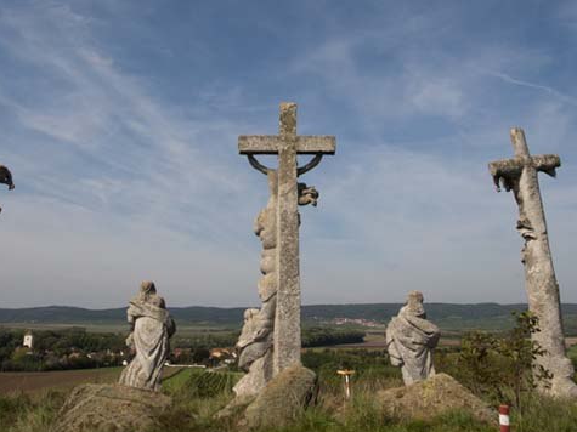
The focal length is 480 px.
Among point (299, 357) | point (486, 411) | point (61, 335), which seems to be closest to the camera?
point (486, 411)

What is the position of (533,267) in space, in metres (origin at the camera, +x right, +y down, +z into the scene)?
(5.26, 1.12, 11.05)

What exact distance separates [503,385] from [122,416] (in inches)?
247

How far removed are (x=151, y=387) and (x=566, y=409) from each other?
7265 millimetres

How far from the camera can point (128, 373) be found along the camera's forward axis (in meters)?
8.88

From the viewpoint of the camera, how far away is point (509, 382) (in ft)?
27.1

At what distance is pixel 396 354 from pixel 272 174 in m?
4.59

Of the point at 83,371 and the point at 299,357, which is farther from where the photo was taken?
the point at 83,371

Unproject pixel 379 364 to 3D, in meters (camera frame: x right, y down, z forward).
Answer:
(3.37, 5.66, 18.75)

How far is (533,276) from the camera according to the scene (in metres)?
11.0

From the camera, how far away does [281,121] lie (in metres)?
10.8

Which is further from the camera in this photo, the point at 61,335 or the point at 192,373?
the point at 61,335

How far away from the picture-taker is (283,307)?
961 centimetres

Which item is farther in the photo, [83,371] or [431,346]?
[83,371]

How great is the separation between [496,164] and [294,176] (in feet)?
15.5

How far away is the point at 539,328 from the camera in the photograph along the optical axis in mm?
10596

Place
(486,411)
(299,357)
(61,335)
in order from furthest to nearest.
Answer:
(61,335), (299,357), (486,411)

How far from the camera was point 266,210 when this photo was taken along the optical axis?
34.5 ft

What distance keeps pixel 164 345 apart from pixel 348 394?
11.5 feet

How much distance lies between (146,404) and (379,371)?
29.9 feet

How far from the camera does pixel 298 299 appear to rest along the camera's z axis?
9761 mm

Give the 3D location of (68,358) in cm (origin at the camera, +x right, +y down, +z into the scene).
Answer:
(-755, 490, 1568)

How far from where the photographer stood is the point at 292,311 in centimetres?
963
